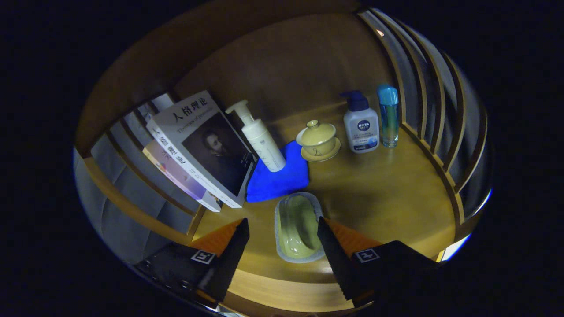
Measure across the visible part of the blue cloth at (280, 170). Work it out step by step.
Real size ≈ 12.5 cm
Opposite edges: (249, 181), (306, 162)
Apparent size = √((306 − 249)² + (181 − 162)²) = 60 px
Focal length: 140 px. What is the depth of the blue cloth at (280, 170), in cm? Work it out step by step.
Distance = focal length × real size / apparent size = 140 × 12.5 / 60 = 29.2 cm
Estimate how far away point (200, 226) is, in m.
0.28
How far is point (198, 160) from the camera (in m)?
0.21
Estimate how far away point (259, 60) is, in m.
0.22
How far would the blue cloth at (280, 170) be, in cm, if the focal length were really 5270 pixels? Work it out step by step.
Distance = focal length × real size / apparent size = 5270 × 12.5 / 60 = 1097.9 cm
